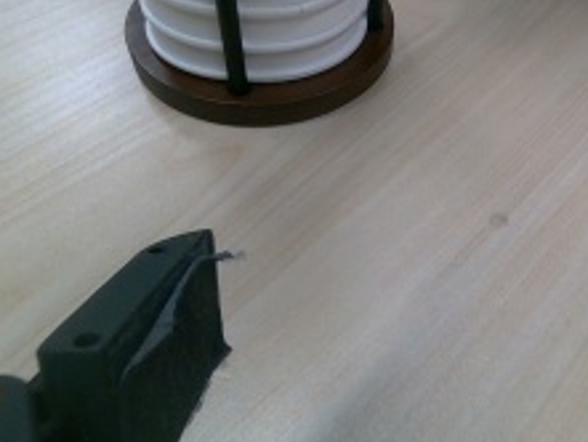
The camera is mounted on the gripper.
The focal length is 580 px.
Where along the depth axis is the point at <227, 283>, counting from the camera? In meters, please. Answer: 0.177
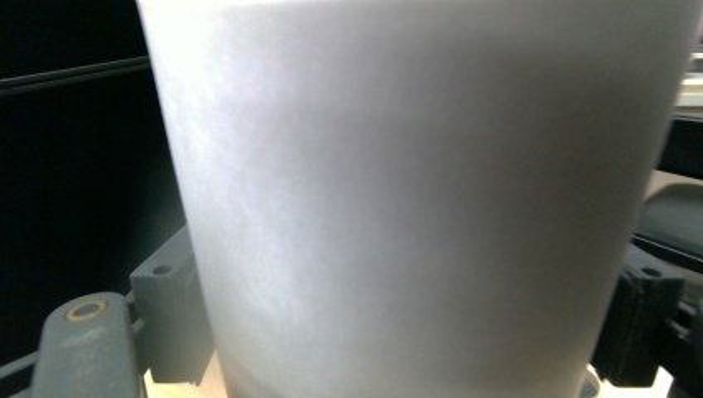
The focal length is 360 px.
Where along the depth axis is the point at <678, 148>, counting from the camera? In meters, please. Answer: 0.888
